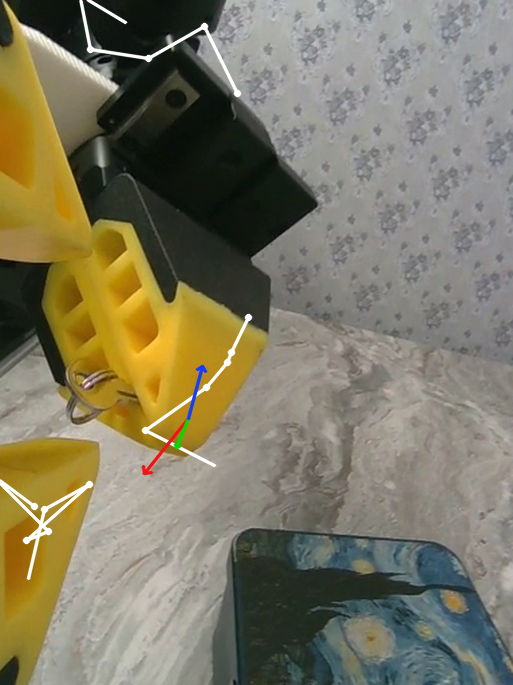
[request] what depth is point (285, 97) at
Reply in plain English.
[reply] The photo places point (285, 97) at a depth of 28.7 inches.
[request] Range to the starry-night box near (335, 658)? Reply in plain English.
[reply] The distance from the camera to the starry-night box near (335, 658) is 8.6 inches.
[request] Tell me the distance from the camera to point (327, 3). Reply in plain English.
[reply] Along the camera's viewing axis, point (327, 3) is 26.6 inches out.
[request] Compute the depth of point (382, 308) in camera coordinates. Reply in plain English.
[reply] The camera sees point (382, 308) at a depth of 32.9 inches.
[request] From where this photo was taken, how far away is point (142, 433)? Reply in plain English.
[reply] In this image, the depth of point (142, 433) is roughly 5.2 inches.
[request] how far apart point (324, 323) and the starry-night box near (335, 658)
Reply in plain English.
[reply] The Euclidean distance from point (324, 323) to the starry-night box near (335, 658) measures 22.7 inches.
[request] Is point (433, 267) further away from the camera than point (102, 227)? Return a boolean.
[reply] true
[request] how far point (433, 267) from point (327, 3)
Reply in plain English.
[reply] Straight-line distance, point (433, 267) to point (327, 3): 15.5 inches.
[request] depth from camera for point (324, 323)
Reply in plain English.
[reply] From the lens, point (324, 323) is about 30.3 inches away.
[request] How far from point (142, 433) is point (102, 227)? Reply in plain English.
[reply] Between point (102, 227) and point (142, 433), the distance is 2.2 inches.
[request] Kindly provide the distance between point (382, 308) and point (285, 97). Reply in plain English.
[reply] The Euclidean distance from point (382, 308) to point (285, 97) measures 13.7 inches.
